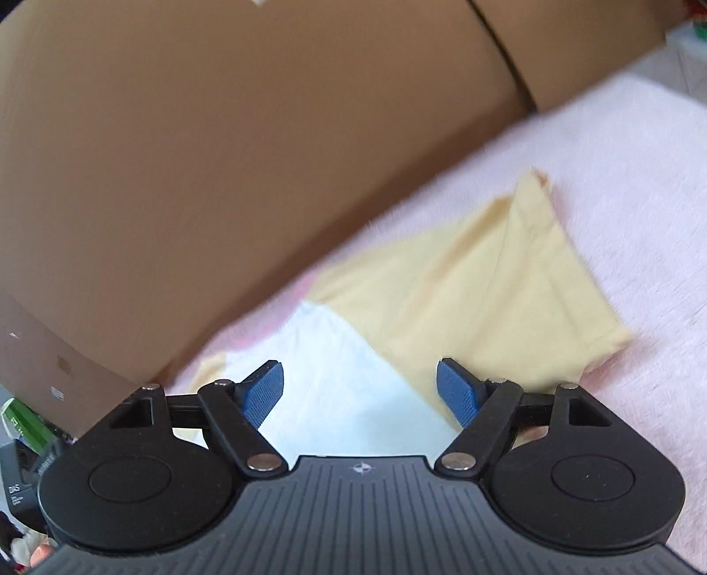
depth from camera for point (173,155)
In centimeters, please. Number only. 20.7
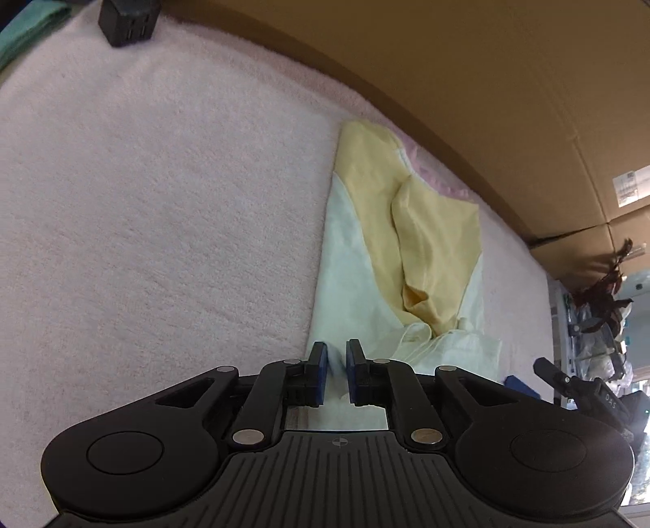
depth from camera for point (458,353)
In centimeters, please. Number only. 22.5
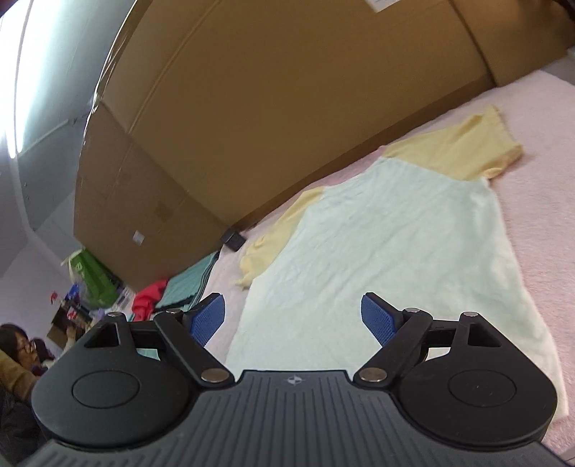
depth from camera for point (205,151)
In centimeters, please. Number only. 51.2
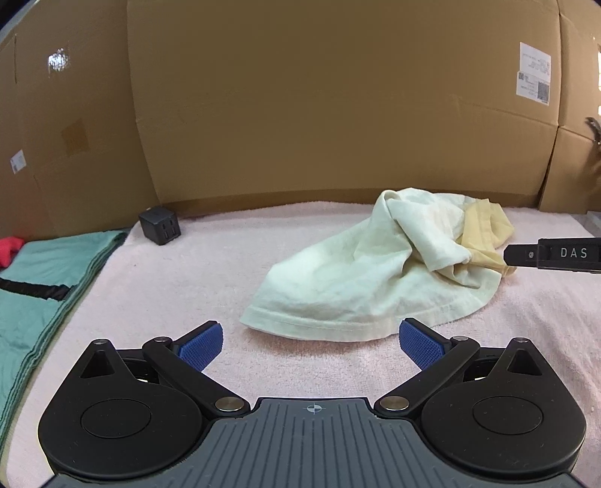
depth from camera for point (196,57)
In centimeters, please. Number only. 27.4
